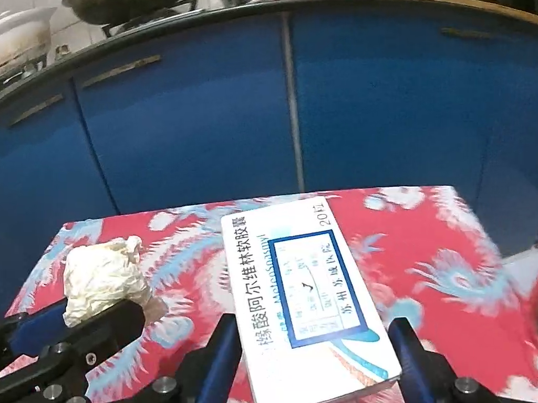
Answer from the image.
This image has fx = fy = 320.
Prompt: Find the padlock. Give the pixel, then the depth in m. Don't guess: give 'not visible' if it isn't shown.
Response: not visible

